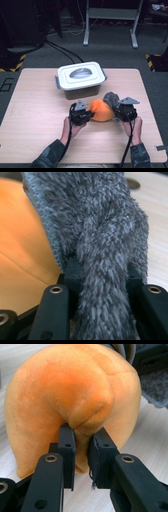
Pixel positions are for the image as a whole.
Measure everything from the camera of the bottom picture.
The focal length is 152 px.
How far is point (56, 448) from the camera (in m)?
0.091
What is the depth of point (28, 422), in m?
0.103
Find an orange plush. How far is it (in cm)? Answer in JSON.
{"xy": [69, 396], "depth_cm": 8.9}
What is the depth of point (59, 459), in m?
0.069
